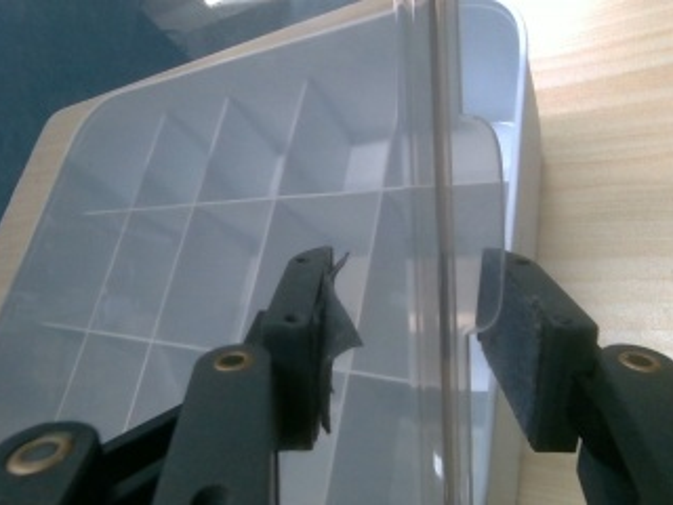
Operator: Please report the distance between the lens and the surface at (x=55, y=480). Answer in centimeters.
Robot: Approximately 5.2 cm.
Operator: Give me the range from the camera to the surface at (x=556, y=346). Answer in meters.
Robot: 0.071 m.
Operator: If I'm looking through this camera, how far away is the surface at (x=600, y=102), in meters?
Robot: I'd say 0.218 m.
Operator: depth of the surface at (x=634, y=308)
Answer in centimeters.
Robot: 18.6 cm.
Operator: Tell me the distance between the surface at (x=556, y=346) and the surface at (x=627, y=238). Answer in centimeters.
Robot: Looks like 15.7 cm.
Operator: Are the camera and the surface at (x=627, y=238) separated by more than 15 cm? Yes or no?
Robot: yes
